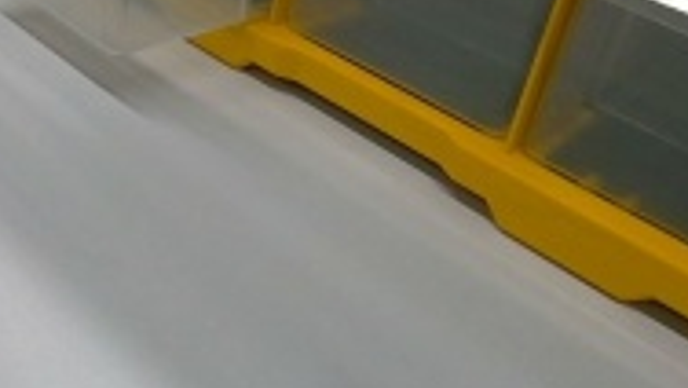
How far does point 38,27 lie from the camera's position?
1.186ft

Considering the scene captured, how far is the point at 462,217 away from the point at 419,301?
0.177ft

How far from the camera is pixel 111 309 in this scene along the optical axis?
227 mm

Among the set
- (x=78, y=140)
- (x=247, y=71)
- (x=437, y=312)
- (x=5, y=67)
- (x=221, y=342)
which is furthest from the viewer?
(x=247, y=71)

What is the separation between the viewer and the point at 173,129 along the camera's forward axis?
311mm

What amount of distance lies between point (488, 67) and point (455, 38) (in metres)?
0.02

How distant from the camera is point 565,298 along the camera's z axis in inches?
10.76

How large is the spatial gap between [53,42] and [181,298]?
0.17 m

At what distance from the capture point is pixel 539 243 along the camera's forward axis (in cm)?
28.6

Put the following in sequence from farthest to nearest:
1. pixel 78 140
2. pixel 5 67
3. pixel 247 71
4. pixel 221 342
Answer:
pixel 247 71, pixel 5 67, pixel 78 140, pixel 221 342

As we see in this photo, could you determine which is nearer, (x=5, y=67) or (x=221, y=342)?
(x=221, y=342)

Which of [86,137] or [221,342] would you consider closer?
[221,342]

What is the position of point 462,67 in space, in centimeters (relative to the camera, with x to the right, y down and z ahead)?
(4.4, -4.7, 29.6)

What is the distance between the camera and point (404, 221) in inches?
11.46

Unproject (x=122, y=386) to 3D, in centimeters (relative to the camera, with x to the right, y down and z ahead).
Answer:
(-5.7, 4.9, 20.6)

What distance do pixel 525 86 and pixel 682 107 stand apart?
5.3 centimetres

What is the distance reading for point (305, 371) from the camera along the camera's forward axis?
22.3 cm

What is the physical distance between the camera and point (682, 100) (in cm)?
24.9

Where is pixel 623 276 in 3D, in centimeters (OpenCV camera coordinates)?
(9.2, 2.7, 26.8)

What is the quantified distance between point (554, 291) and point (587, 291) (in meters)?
0.01

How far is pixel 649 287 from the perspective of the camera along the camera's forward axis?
26.3 cm

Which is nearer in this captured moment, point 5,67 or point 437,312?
point 437,312

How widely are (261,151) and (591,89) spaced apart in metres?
0.12
